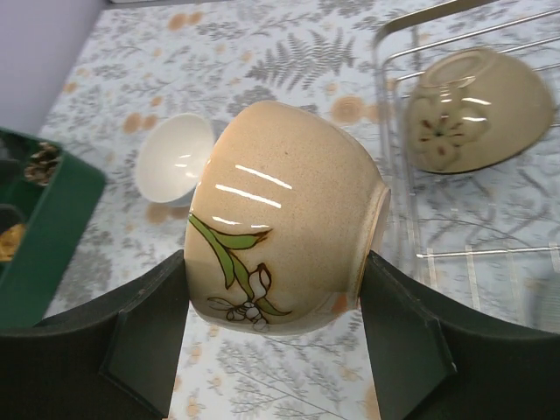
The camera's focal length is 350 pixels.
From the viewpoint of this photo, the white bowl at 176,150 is 45.6 cm away.
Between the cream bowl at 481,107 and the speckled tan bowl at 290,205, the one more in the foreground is the speckled tan bowl.
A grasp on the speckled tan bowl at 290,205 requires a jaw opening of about 7.0 cm.
